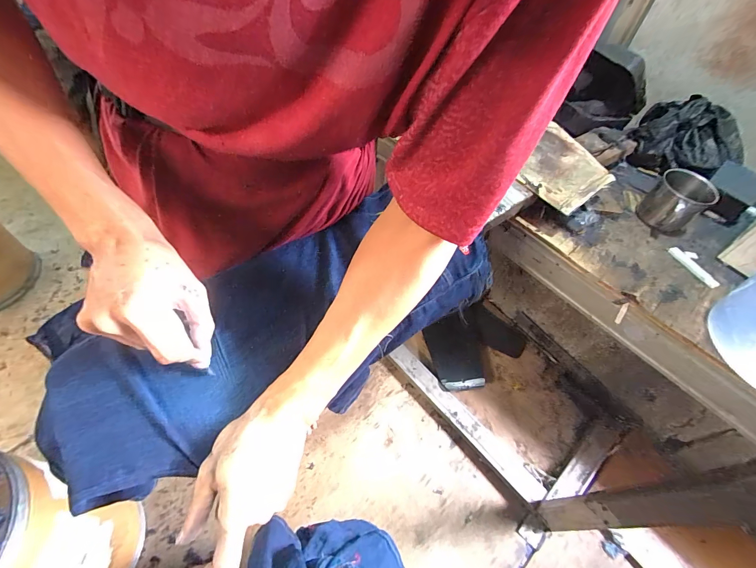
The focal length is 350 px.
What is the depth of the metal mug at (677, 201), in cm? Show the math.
Edges: (702, 176), (650, 228)
True span ~ 11.7 cm
Span in the image = sqrt((702 - 650)**2 + (228 - 176)**2) = 74 px
Distance = focal length * true span / span in the image = 350 * 11.7 / 74 = 55.3 cm
